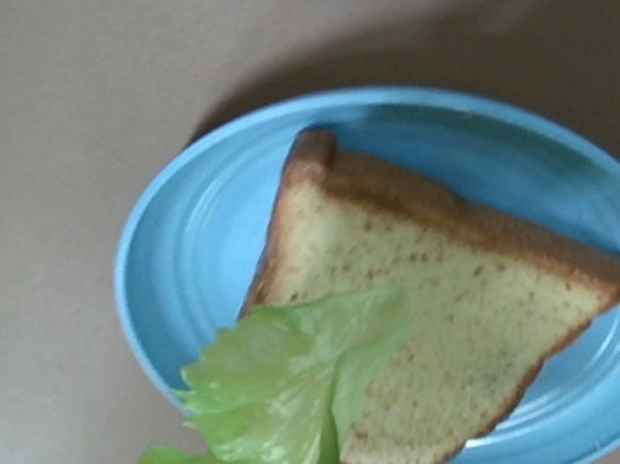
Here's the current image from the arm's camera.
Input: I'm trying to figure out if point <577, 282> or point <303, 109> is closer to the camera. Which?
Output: point <303, 109>
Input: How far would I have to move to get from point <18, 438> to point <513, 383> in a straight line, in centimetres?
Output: 28.1 centimetres
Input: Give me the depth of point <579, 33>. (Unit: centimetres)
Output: 18.4 centimetres
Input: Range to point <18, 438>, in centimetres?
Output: 38.0 centimetres
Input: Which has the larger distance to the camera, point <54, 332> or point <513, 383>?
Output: point <54, 332>
